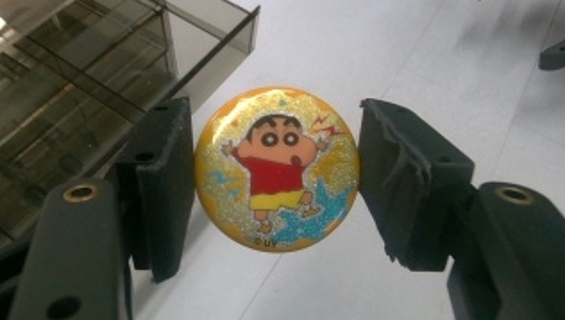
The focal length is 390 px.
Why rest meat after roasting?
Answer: Resting lets the juices settle, so less runs out when the meat is cut.
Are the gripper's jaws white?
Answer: No, they're black.
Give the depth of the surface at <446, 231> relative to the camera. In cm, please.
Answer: Approx. 7.7 centimetres
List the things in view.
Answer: A round cartoon badge, two black gripper jaws, a clear smoky plastic container and a pale surface.
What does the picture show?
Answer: A black two-jawed gripper has a round, glittery cartoon badge between its jaws, above a pale surface.
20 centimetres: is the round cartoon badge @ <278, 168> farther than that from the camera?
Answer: Nope
